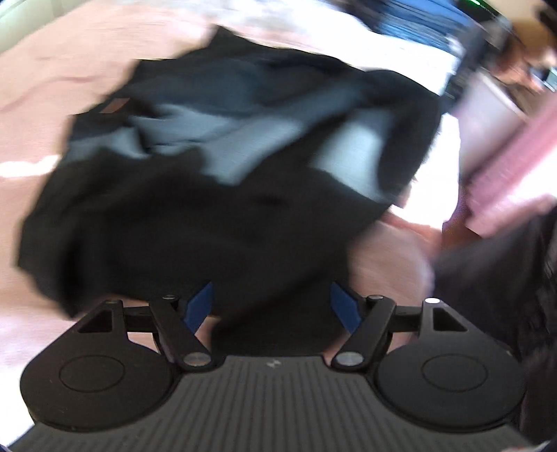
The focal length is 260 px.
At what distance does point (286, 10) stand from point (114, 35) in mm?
411

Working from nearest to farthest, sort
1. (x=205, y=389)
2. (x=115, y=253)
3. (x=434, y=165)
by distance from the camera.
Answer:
1. (x=205, y=389)
2. (x=115, y=253)
3. (x=434, y=165)

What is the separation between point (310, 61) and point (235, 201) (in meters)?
0.256

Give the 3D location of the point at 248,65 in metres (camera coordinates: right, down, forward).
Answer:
(-0.041, -0.220, 0.314)

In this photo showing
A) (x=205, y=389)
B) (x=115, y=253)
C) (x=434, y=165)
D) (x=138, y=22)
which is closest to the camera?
(x=205, y=389)

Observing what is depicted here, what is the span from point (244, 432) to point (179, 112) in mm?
304

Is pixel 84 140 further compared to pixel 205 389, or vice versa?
pixel 84 140

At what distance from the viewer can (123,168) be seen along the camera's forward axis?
228 millimetres

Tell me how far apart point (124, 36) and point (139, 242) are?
1.625 feet

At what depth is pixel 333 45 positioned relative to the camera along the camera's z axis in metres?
0.396

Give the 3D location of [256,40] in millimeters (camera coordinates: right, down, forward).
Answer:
(-37, -334, 388)

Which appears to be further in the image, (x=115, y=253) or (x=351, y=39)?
(x=351, y=39)

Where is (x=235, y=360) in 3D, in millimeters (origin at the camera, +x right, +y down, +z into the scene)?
(-11, 36, 61)

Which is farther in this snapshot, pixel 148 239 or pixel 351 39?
pixel 351 39

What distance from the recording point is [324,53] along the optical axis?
0.376 metres

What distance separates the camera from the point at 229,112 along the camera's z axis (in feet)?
0.929

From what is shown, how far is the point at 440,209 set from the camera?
253 millimetres

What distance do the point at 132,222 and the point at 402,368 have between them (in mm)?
234

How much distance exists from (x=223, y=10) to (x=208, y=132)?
447 millimetres

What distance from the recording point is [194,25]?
396 millimetres

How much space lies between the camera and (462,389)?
0.040 m

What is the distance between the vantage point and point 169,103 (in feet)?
0.892

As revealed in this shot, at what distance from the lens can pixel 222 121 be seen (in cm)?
27.4
